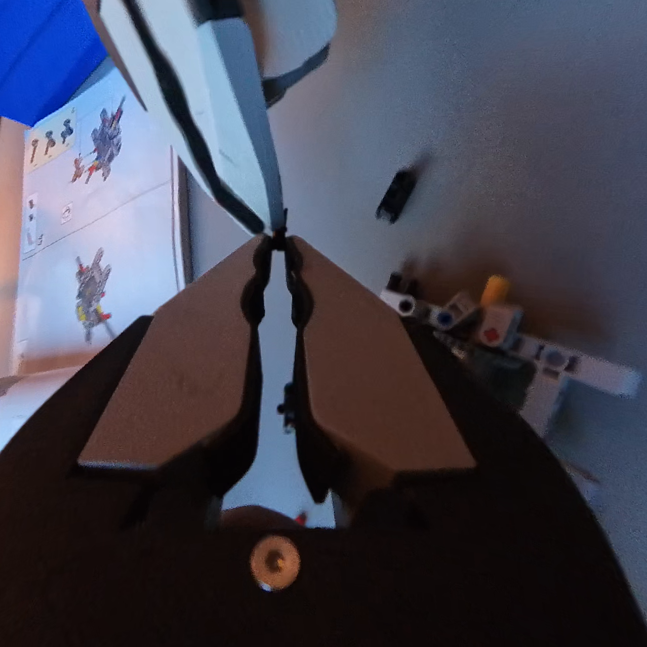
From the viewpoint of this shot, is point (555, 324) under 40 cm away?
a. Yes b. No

a

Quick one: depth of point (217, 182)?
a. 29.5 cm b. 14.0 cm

b

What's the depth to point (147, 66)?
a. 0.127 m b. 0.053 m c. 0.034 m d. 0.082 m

a

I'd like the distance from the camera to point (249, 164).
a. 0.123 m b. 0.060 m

a

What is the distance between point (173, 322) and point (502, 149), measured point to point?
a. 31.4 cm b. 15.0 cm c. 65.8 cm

b

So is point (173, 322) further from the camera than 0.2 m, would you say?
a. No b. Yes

a

